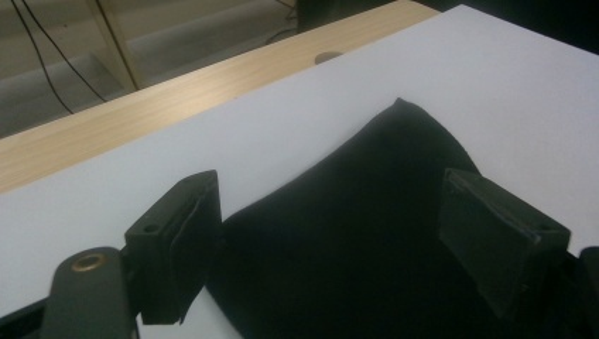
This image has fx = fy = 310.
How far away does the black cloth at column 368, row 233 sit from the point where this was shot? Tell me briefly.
Looks like 8.2 in.
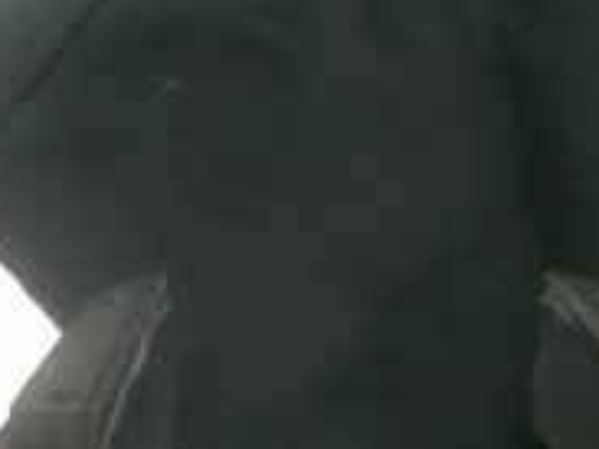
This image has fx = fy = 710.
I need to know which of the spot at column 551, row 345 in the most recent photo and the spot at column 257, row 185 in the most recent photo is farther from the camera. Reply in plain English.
The spot at column 257, row 185 in the most recent photo, by depth.
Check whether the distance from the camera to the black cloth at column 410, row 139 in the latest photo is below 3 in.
No
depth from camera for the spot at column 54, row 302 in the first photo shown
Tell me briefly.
Looks like 2.1 in.
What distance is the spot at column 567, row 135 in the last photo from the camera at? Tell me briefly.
Around 5.4 in.
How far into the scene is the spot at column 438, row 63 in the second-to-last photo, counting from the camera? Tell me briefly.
About 14.0 in.
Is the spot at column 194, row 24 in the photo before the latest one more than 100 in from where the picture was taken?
No
